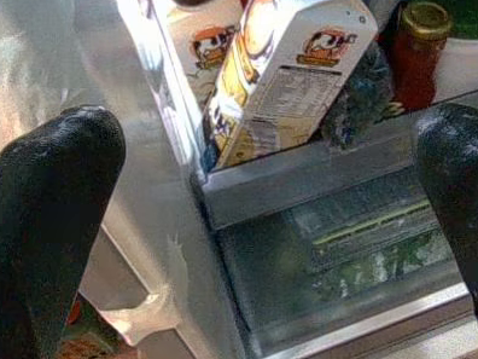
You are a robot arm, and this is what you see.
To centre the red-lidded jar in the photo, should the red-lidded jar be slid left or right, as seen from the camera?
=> Left.
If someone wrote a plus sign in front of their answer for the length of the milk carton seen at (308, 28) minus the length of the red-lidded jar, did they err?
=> No.
